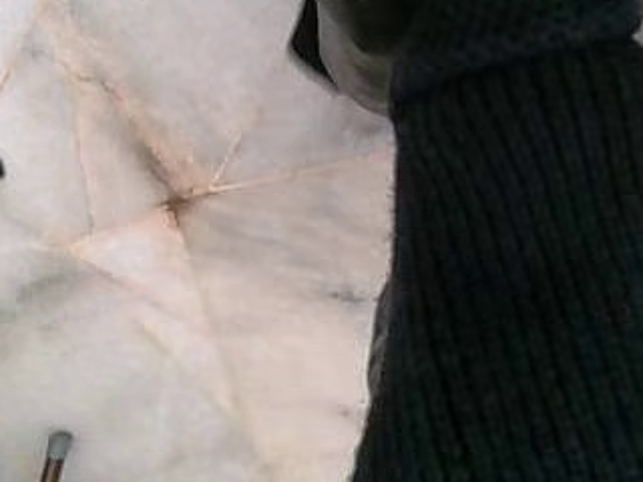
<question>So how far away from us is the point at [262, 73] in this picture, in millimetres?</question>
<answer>791</answer>
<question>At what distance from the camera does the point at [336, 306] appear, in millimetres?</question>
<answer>903</answer>
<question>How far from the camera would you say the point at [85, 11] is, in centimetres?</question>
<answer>78.6</answer>
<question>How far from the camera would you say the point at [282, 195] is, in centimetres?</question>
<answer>84.7</answer>
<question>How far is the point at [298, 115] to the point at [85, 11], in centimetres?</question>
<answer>22.8</answer>
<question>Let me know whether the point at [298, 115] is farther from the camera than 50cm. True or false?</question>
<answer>True</answer>
